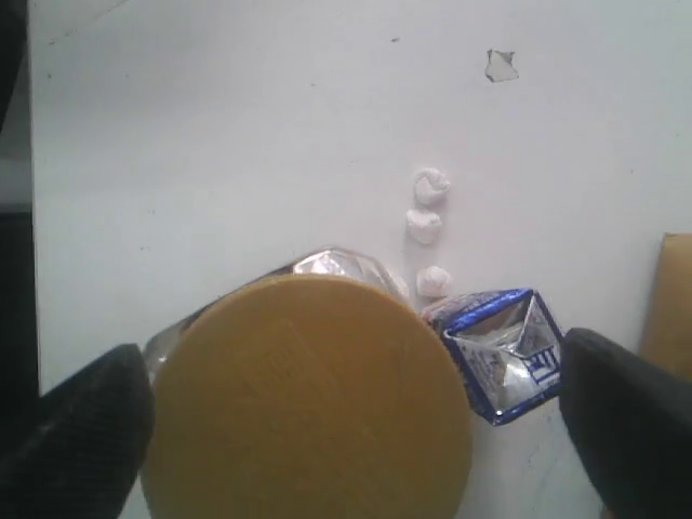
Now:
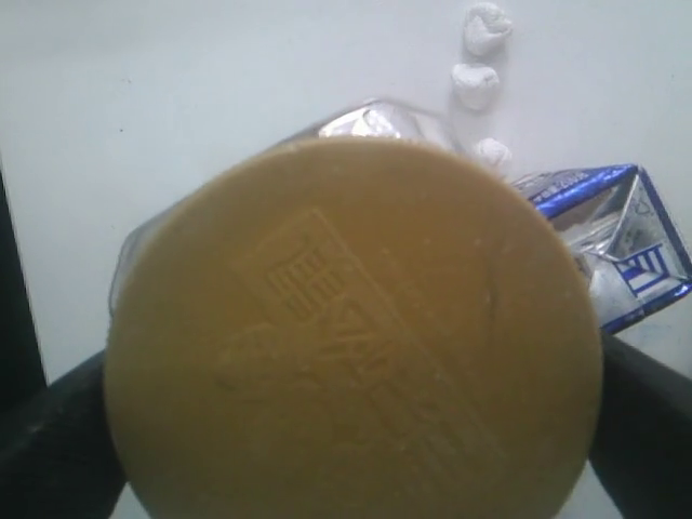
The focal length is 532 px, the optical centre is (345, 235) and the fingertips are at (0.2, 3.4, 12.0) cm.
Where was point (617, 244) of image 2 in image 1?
[522, 345]
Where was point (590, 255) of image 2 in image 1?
[504, 352]
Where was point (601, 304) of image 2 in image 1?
[513, 389]
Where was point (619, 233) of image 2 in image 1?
[523, 337]
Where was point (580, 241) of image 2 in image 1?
[496, 342]
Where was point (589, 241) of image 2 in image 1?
[503, 342]
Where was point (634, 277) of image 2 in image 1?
[536, 370]
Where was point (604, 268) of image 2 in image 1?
[515, 362]
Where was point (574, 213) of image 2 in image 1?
[490, 321]
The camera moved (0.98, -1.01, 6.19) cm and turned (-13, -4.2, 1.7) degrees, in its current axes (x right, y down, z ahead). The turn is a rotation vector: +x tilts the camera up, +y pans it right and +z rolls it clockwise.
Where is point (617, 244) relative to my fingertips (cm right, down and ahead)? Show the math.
In image 1: (522, 345)
Lens distortion: small
With the camera's turn undone = (522, 345) rotated by (13, 4.2, -1.7) degrees = (564, 218)
Shift in x = 564 - 617 = -53 px
Pixels from centre = 564 - 345 = 219 px
Depth = (focal length * move right - pixels from centre * move ahead) / shift = (532 * 0.98 - 219 * 6.19) / (-53) = (521.36 - 1355.61) / (-53) = -834.25 / (-53) = 15.7 cm
Right of the camera = (x - centre x) * depth / focal length = (617 - 345) * 15.7 / 532 = 8.0 cm
Down from the camera = (y - centre y) * depth / focal length = (244 - 235) * 15.7 / 532 = 0.3 cm
Offset = (right, down, depth) - fingertips = (8.0, 0.3, 15.7) - (0.2, 3.4, 12.0) = (7.8, -3.1, 3.7) cm
Between the fingers? no
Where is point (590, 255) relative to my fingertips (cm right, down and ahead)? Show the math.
In image 1: (504, 352)
Lens distortion: small
With the camera's turn undone = (504, 352) rotated by (13, 4.2, -1.7) degrees = (545, 225)
Shift in x = 545 - 590 = -45 px
Pixels from centre = 545 - 345 = 200 px
Depth = (focal length * move right - pixels from centre * move ahead) / shift = (532 * 0.98 - 200 * 6.19) / (-45) = (521.36 - 1238) / (-45) = -716.64 / (-45) = 15.9 cm
Right of the camera = (x - centre x) * depth / focal length = (590 - 345) * 15.9 / 532 = 7.3 cm
Down from the camera = (y - centre y) * depth / focal length = (255 - 235) * 15.9 / 532 = 0.6 cm
Offset = (right, down, depth) - fingertips = (7.3, 0.6, 15.9) - (0.2, 3.4, 12.0) = (7.1, -2.8, 3.9) cm
Between the fingers? no
